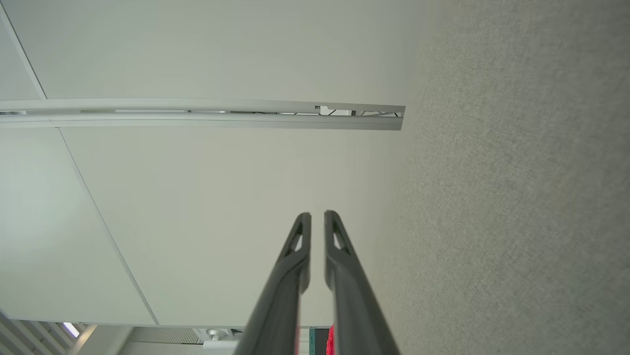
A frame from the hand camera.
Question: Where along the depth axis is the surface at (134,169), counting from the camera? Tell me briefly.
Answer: The range from the camera to the surface at (134,169) is 73.7 cm.

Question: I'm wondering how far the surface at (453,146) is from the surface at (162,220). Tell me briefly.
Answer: The straight-line distance between the surface at (162,220) and the surface at (453,146) is 89.4 cm.

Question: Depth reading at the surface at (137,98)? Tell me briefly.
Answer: The z-distance from the camera to the surface at (137,98) is 60.4 cm.

